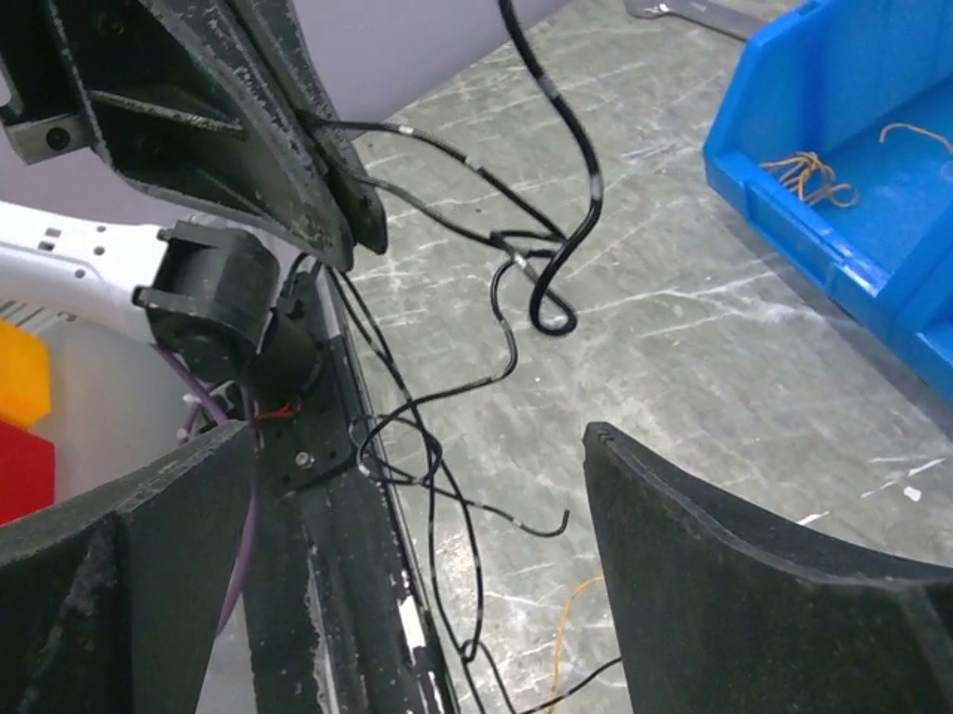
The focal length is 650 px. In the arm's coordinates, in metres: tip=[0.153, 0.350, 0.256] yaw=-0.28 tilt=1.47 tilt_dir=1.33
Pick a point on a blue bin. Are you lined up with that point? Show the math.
Blue bin: at (935, 259)
Going straight down, the gripper lands at: (626, 629)
Error right in the picture ~ 0.170 m
Error up in the picture ~ 0.121 m
Picture right, in the arm's axes = (cos(yaw), sin(yaw)) = (cos(-0.28), sin(-0.28)) = (0.961, -0.276)
Picture up, in the arm's axes = (-sin(yaw), cos(yaw)) = (0.276, 0.961)
Move = error right * picture right + error up * picture up = 0.170 * (0.961, -0.276) + 0.121 * (0.276, 0.961) = (0.197, 0.069) m
New position = tip + move = (0.153, 0.350) + (0.197, 0.069) = (0.350, 0.419) m
Length of the move = sqrt(0.197**2 + 0.069**2) = 0.209 m
Lined up (within 0.02 m)? 0.209 >= 0.02, so no
